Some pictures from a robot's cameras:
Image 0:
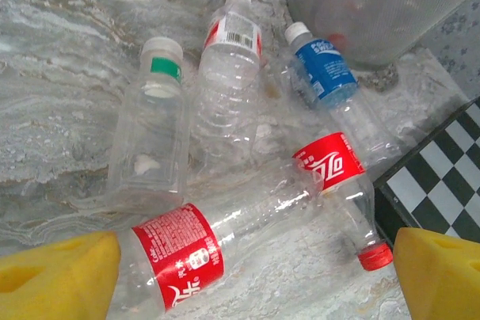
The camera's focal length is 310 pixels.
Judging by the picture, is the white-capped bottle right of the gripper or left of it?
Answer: Left
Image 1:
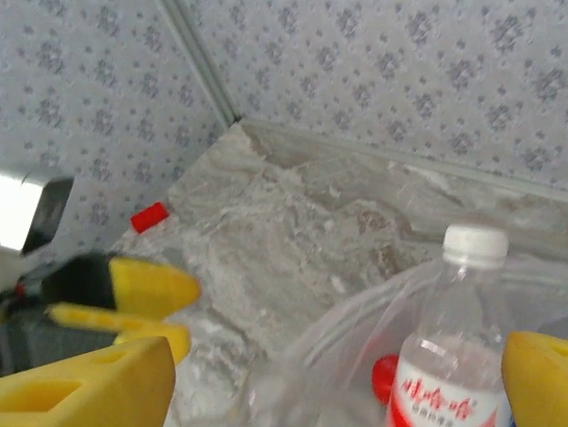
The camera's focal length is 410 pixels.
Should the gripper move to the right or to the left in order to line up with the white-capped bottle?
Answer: Right
